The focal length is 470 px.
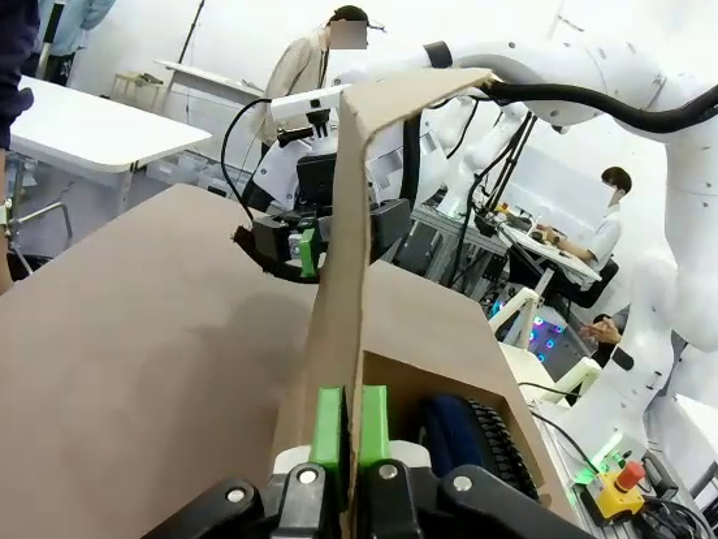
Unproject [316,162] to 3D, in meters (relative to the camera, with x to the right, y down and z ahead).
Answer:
(-0.037, -0.095, 0.411)

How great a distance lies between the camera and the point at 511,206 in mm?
2604

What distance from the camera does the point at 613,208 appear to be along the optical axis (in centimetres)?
254.7

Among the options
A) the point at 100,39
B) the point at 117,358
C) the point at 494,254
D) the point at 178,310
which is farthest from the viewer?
the point at 100,39

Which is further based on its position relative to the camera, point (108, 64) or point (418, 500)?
point (108, 64)

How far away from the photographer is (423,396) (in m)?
0.367

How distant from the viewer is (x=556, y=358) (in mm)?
2812

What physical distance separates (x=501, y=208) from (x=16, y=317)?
2682mm

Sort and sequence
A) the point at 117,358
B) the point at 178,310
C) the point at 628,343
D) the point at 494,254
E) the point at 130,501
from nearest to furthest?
the point at 130,501, the point at 117,358, the point at 178,310, the point at 628,343, the point at 494,254

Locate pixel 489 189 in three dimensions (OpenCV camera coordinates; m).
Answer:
(0.787, -0.485, 2.755)

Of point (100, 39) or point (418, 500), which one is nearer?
point (418, 500)

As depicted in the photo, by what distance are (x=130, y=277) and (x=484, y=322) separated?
1.863ft

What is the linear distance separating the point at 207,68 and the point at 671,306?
355.1cm

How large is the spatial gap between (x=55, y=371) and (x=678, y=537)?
91.7 centimetres

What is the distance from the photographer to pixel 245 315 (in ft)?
1.636

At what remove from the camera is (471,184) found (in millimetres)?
2268

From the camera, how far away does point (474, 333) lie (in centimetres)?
72.4

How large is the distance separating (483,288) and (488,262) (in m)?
0.152

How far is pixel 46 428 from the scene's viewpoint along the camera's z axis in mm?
257

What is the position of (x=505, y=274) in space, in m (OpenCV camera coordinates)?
(0.785, 0.021, 2.457)

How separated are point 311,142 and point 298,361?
0.214 meters

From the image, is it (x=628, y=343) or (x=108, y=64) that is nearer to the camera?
(x=628, y=343)

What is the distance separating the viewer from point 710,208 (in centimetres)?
55.8
